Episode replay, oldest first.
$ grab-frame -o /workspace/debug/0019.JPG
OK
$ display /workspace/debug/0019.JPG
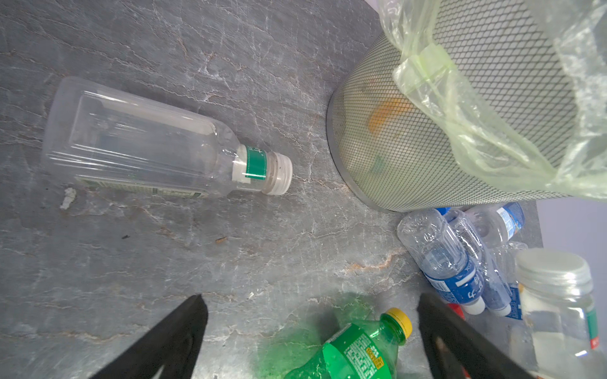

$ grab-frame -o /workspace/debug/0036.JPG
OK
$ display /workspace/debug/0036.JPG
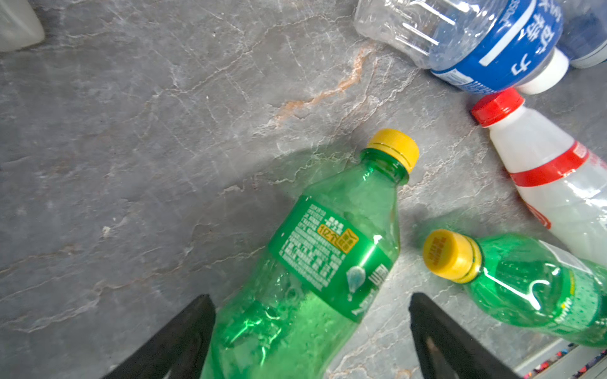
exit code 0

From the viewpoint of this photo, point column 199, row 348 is 8.6 centimeters away.
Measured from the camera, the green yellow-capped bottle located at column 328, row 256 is 9.0 centimeters away.
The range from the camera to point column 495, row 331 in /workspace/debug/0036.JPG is 19.2 centimeters.
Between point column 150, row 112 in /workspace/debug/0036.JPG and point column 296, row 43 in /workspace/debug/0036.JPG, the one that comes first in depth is point column 150, row 112 in /workspace/debug/0036.JPG.
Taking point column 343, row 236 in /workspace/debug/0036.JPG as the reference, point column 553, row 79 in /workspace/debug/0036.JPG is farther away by 6.9 centimeters.
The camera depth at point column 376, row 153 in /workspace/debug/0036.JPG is 12.2 centimeters.
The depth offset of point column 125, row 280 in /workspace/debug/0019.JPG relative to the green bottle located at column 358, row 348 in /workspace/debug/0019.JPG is -3.1 centimeters.
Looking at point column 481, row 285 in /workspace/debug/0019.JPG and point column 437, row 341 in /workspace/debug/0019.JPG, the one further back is point column 481, row 285 in /workspace/debug/0019.JPG.
